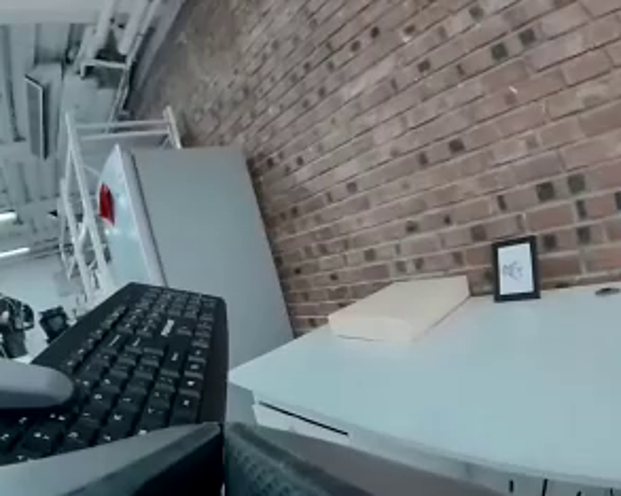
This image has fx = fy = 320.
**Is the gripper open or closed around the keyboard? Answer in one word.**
Closed

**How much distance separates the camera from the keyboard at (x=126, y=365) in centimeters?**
22.3 cm

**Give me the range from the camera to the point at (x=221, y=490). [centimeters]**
9.2 cm

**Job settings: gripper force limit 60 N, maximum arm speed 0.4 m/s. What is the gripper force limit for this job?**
The gripper force limit for this job is 60 N.

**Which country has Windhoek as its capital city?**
Windhoek is the capital city of Namibia.

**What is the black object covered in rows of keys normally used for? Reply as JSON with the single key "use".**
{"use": "typing text and commands into a computer"}

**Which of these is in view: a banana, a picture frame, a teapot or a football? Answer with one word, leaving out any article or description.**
Frame

